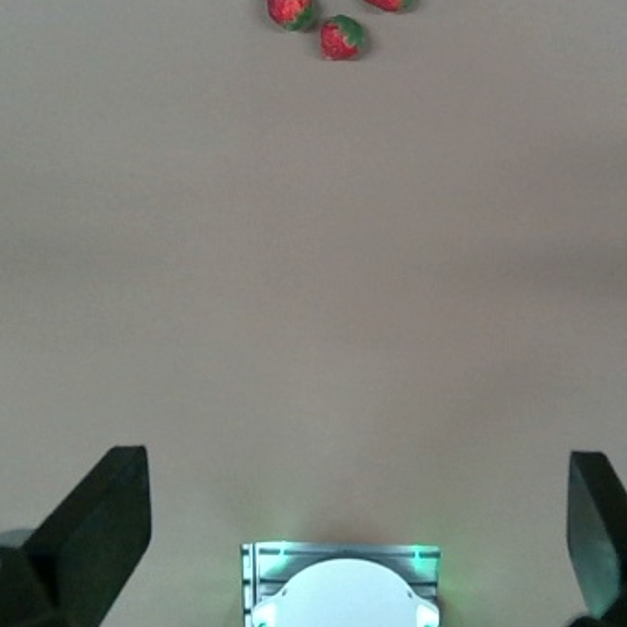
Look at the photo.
Fingertips: closer than 50 cm to the red strawberry at (343, 37)? Reply YES or NO.
YES.
